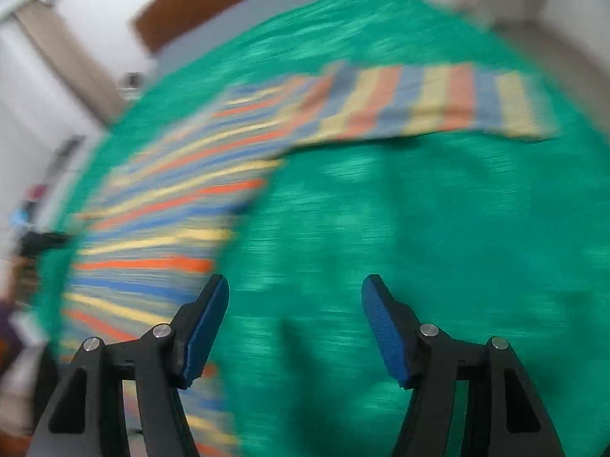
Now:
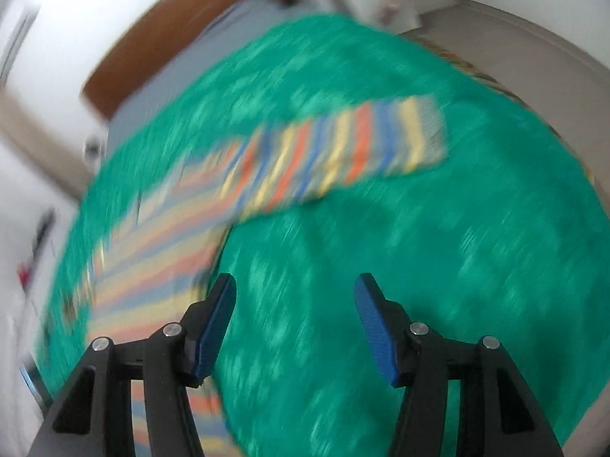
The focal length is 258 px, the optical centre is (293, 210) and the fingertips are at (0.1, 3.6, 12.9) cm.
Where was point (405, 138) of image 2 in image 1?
[508, 106]
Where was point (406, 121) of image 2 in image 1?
[511, 90]
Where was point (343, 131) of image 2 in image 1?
[438, 83]
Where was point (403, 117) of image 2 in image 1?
[508, 86]
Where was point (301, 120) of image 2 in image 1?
[387, 65]
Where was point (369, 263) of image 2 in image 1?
[460, 219]
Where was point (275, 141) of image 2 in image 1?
[353, 79]
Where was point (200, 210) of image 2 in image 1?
[248, 133]
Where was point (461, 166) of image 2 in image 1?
[572, 147]
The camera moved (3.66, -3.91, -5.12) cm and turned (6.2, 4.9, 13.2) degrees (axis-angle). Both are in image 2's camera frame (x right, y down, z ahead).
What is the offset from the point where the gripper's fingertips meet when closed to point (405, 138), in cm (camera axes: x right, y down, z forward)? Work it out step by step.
Match in image 1: (508, 106)
Lens distortion: too large to triangulate
Depth by eye ≈ 22.5 cm
Right of the camera ≈ 10.7 cm
Down from the camera ≈ -6.9 cm
From the fingertips = (right, down, depth) − fingertips = (10.7, -6.9, 22.5) − (0.1, 3.6, 12.9) = (10.6, -10.5, 9.6) cm
Between the fingers? no
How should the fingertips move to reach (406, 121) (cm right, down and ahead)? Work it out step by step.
Match in image 1: (511, 90)
Lens distortion: too large to triangulate
Depth by eye ≈ 23.5 cm
Right of the camera ≈ 11.5 cm
Down from the camera ≈ -9.1 cm
From the fingertips = (right, down, depth) − fingertips = (11.5, -9.1, 23.5) − (0.1, 3.6, 12.9) = (11.4, -12.7, 10.6) cm
Between the fingers? no
